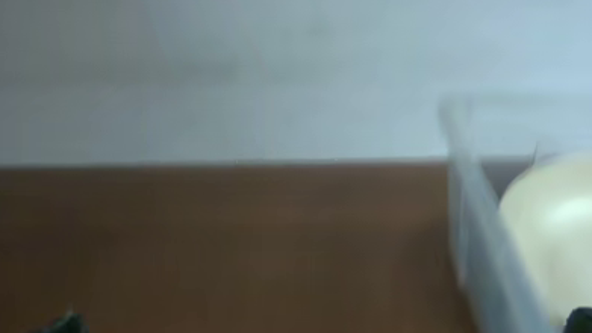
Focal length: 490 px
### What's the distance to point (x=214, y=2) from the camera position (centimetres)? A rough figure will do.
Around 59cm.

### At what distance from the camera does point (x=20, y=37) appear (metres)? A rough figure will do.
Around 0.64m.

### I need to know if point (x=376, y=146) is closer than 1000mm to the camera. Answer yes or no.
Yes.

